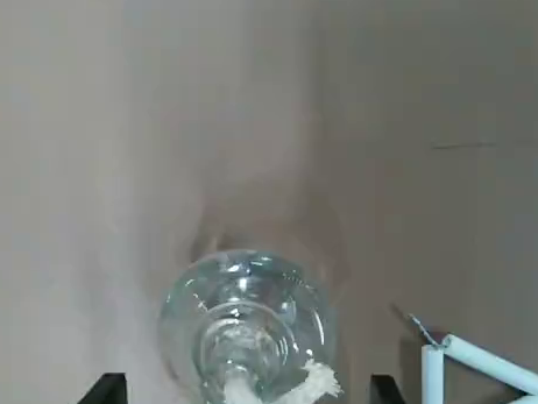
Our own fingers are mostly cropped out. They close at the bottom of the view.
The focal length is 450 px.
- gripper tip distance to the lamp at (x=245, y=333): 1.8 inches
